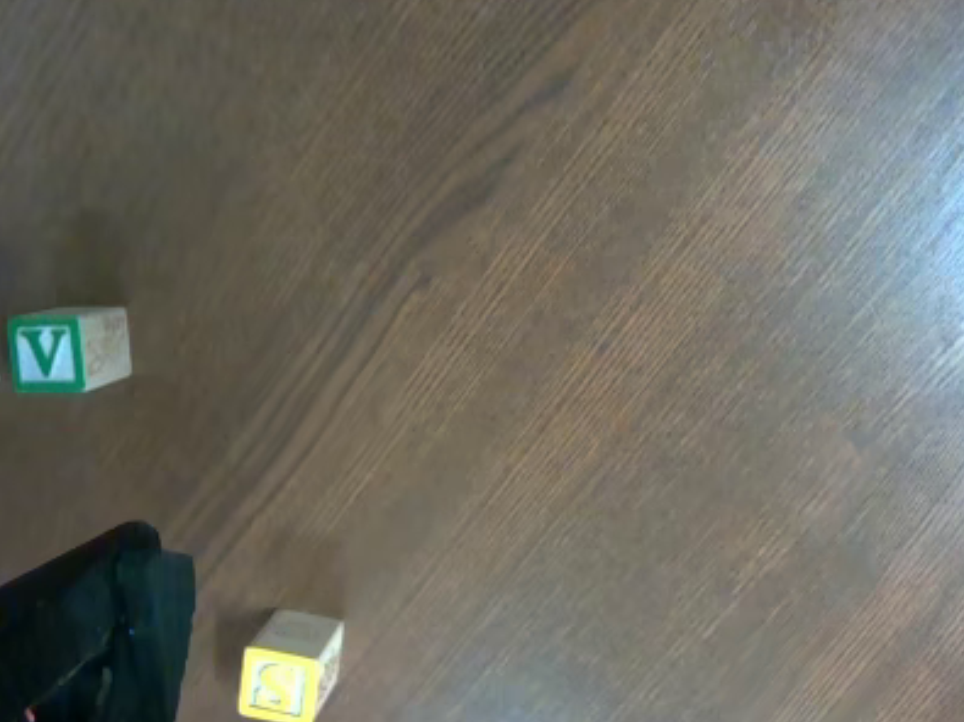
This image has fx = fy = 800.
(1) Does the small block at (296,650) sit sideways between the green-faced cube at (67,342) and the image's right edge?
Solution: Yes.
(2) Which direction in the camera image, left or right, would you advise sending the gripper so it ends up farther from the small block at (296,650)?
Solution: Right.
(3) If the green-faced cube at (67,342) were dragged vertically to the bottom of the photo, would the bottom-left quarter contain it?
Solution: Yes.
